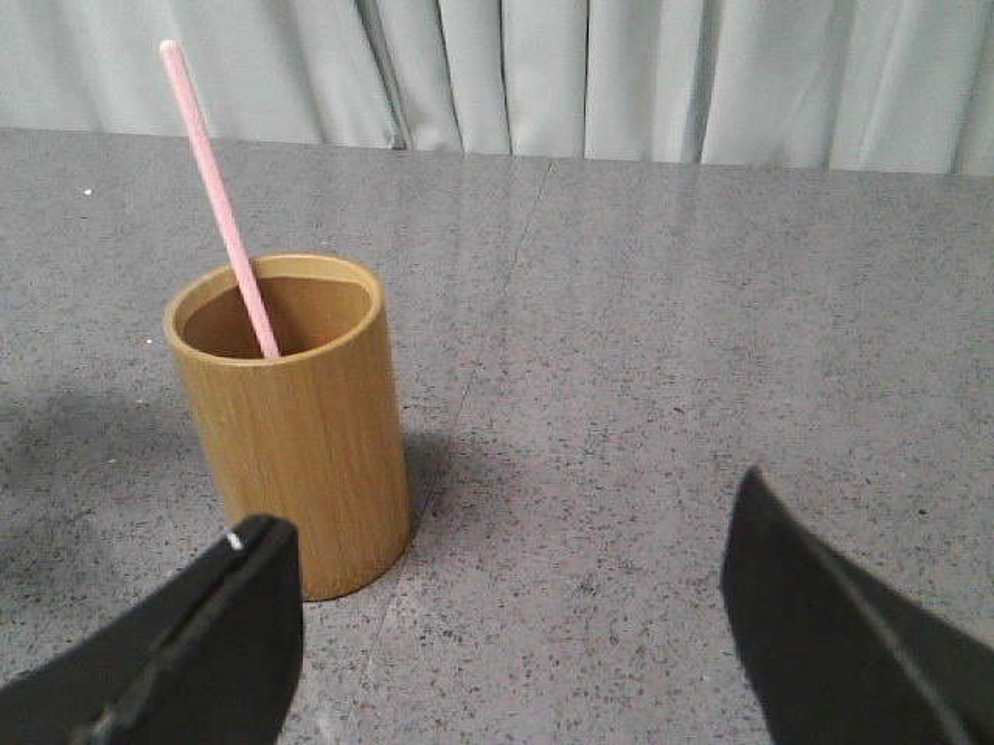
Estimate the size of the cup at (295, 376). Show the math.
Physical span ≈ 15.0 cm
Edge pixels: (257, 259), (364, 585)
Span in the image = √((364 - 257)² + (585 - 259)²) = 343 px
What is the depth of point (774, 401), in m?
0.44
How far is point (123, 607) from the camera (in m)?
0.34
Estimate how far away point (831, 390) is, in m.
0.45
